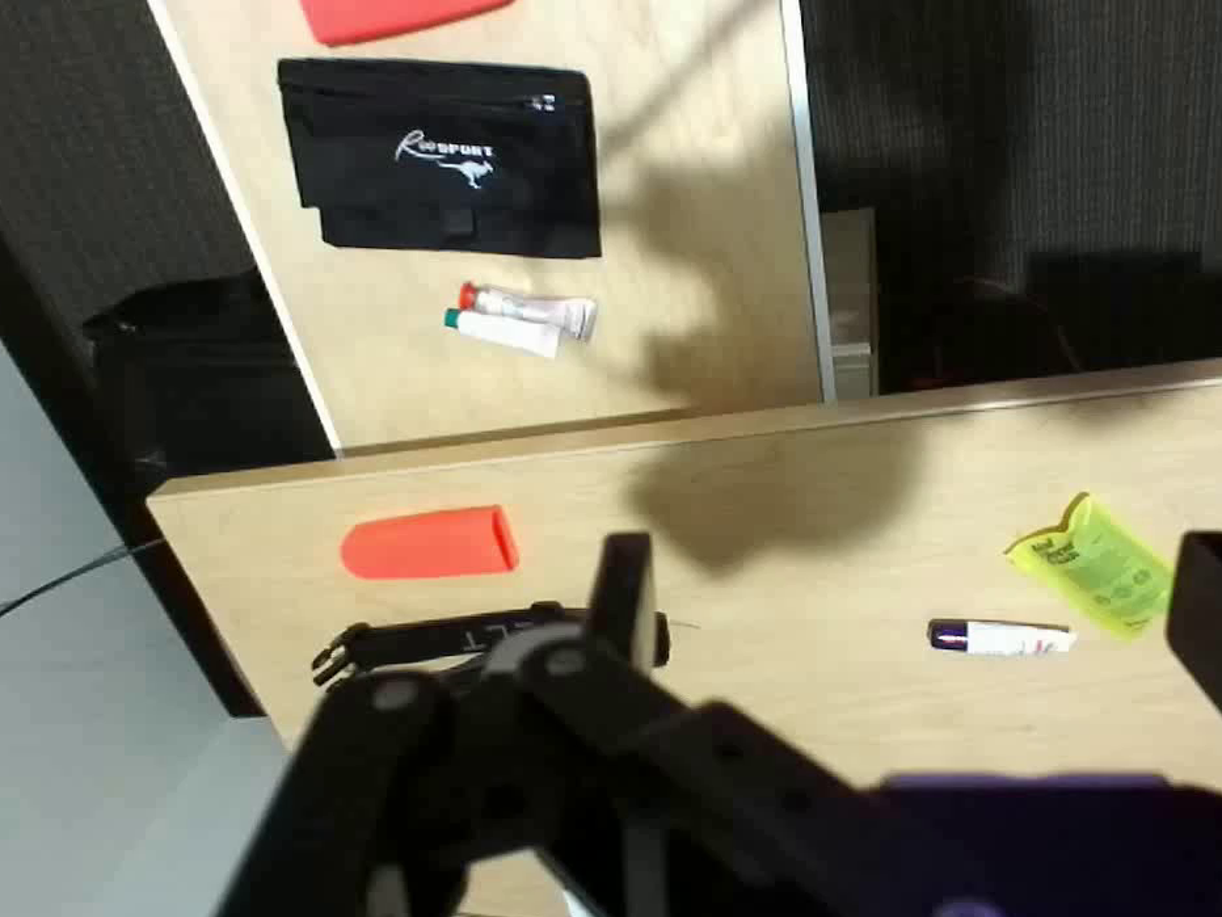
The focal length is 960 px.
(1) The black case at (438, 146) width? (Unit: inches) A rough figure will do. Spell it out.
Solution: four inches
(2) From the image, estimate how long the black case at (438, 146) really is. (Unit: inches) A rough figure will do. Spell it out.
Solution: seven inches
